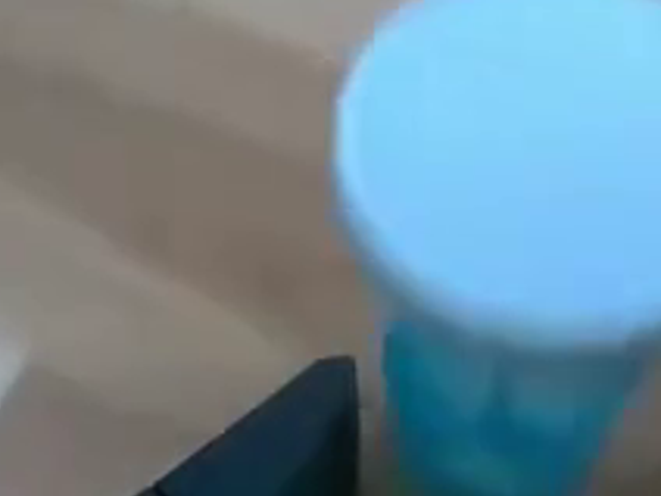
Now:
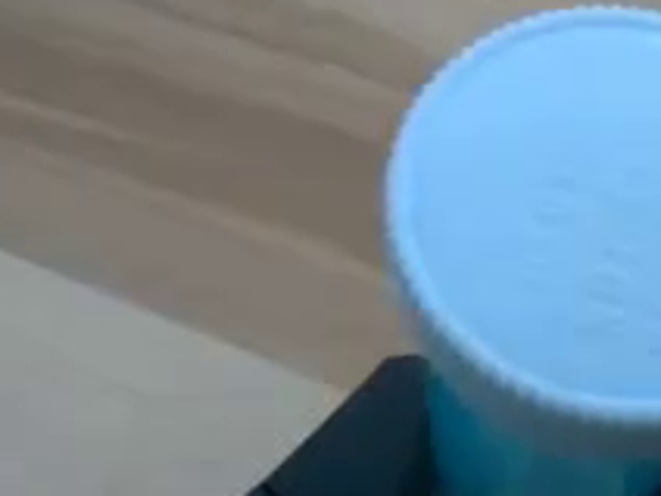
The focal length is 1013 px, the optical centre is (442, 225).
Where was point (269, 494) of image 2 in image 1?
on the gripper
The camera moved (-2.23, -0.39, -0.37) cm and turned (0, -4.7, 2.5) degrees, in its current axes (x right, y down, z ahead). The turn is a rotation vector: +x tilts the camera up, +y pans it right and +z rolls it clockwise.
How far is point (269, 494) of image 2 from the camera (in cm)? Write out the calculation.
Same point in image 1: it moves with the camera, so can't triangulate
Depth by eye ≈ 7.3 cm
